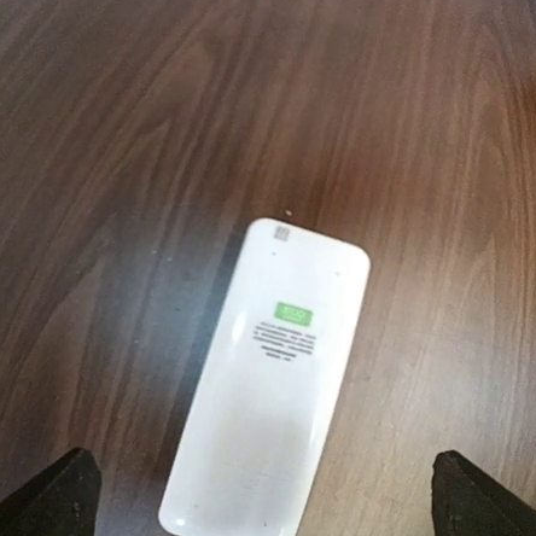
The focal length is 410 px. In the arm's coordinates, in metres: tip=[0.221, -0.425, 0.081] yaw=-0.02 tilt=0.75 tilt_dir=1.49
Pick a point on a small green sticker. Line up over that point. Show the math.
Small green sticker: at (289, 313)
Spot straight below the gripper: (254, 451)
Error right in the picture ≈ 0.013 m
Error up in the picture ≈ 0.055 m
Picture right, in the arm's axes = (cos(yaw), sin(yaw)) = (cos(-0.02), sin(-0.02)) = (1.000, -0.020)
Picture up, in the arm's axes = (-sin(yaw), cos(yaw)) = (0.020, 1.000)
Move = error right × picture right + error up × picture up = 0.013 × (1.000, -0.020) + 0.055 × (0.020, 1.000) = (0.014, 0.055) m
New position = tip + move = (0.221, -0.425) + (0.014, 0.055) = (0.235, -0.370) m
Length of the move = √(0.014² + 0.055²) = 0.057 m
Already lined up (within 0.02 m)? 0.057 ≥ 0.02, so no
